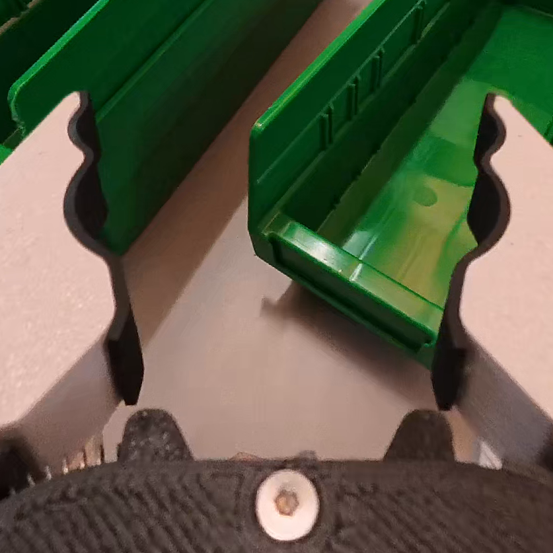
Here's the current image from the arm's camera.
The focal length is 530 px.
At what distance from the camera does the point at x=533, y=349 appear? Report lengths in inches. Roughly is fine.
It's 3 in away.
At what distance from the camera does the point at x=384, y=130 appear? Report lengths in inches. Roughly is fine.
It's 12 in away.
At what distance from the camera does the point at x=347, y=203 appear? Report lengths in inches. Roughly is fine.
It's 12 in away.
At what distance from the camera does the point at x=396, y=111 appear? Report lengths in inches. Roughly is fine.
It's 12 in away.
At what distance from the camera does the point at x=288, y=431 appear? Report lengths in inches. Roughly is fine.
It's 10 in away.
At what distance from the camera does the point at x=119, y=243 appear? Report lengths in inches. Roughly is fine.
It's 11 in away.
